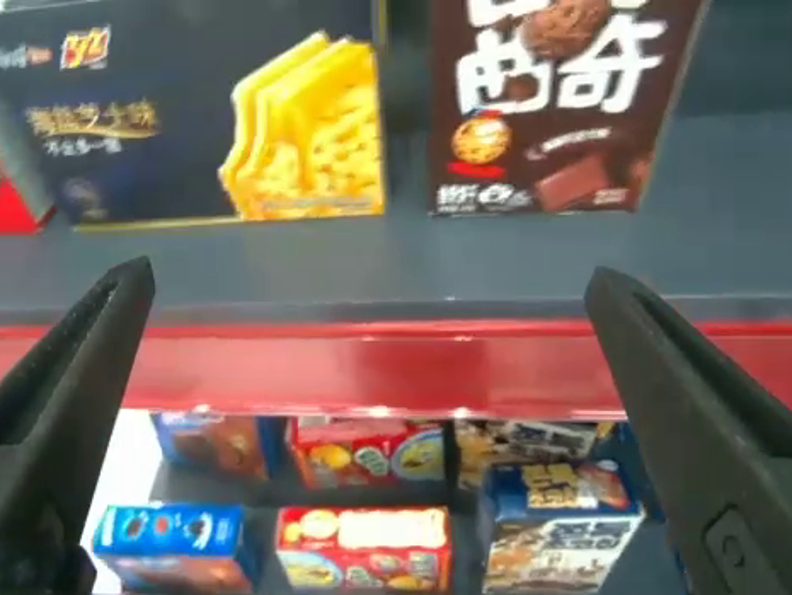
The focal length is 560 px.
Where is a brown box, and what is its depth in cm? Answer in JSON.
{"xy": [554, 69], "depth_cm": 20.0}
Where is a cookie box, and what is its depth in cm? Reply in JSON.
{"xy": [361, 548], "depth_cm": 48.5}
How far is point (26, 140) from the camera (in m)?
0.254
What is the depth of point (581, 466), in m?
0.438
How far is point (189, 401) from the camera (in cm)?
25.1
